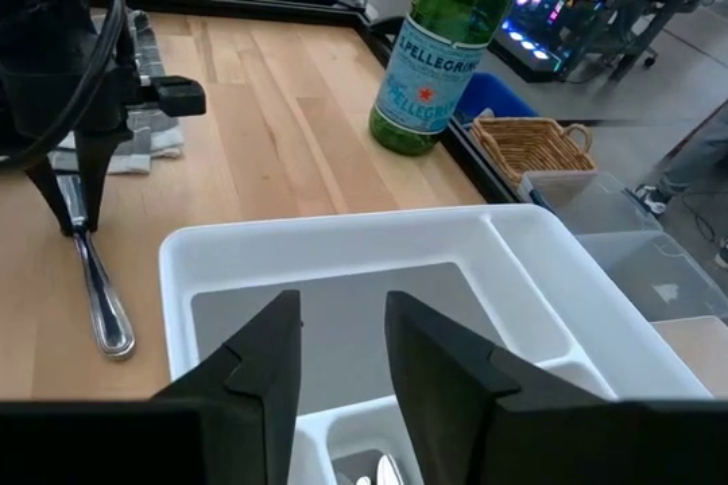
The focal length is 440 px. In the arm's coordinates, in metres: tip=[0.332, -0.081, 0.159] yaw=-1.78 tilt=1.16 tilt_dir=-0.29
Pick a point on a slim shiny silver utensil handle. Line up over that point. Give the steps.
Slim shiny silver utensil handle: at (111, 324)
Going straight down, the gripper lands: below the image
Error right in the image ≈ -0.101 m
Error up in the image ≈ 0.093 m
Image right, in the arm's axes = (cos(yaw), sin(yaw)) = (cos(-1.78), sin(-1.78)) = (-0.208, -0.978)
Image up, in the arm's axes = (-sin(yaw), cos(yaw)) = (0.978, -0.208)
Move = error right × image right + error up × image up = -0.101 × (-0.208, -0.978) + 0.093 × (0.978, -0.208) = (0.112, 0.079) m
New position = tip + move = (0.332, -0.081) + (0.112, 0.079) = (0.444, -0.002) m
Length of the move = √(0.112² + 0.079²) = 0.137 m
Lined up already (within 0.02 m)? 0.137 ≥ 0.02, so no
